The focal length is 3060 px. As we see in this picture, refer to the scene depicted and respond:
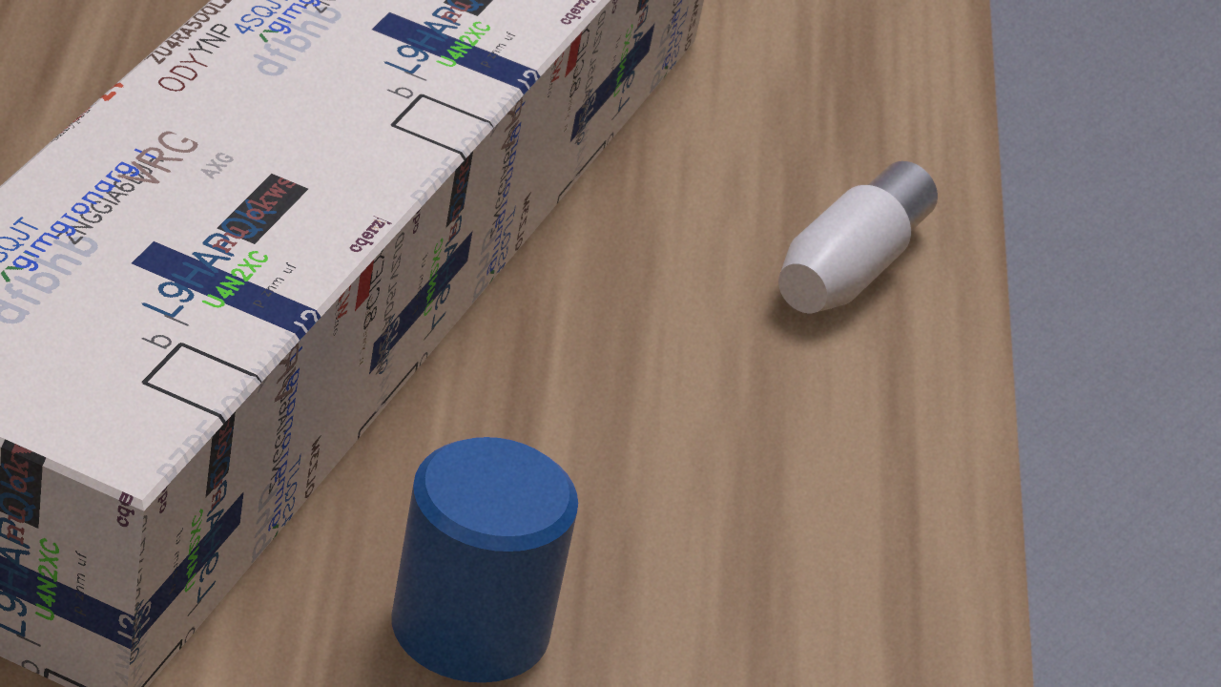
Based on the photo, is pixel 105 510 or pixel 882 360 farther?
pixel 882 360

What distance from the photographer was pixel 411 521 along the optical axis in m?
0.405

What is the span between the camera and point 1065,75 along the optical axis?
2331 millimetres

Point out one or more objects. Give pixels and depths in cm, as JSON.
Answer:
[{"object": "plug", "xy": [856, 239], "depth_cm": 48.5}]

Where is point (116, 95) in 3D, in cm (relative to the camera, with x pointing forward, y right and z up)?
(44.0, -7.1, 3.6)

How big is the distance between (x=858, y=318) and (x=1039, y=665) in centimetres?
136.5

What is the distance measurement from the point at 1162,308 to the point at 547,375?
170.0 centimetres

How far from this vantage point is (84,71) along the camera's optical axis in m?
0.508

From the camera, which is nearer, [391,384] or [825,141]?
[391,384]

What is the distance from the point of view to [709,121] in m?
0.527

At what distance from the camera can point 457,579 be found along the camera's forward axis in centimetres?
40.2

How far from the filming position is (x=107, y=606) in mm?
389

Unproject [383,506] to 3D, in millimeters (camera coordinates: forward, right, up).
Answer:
(439, -32, -23)

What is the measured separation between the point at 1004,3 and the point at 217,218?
202.4cm

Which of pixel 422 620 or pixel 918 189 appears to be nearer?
pixel 422 620

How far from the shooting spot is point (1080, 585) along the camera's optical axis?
1.886 meters

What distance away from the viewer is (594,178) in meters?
0.508

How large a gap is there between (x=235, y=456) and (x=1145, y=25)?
2078 mm
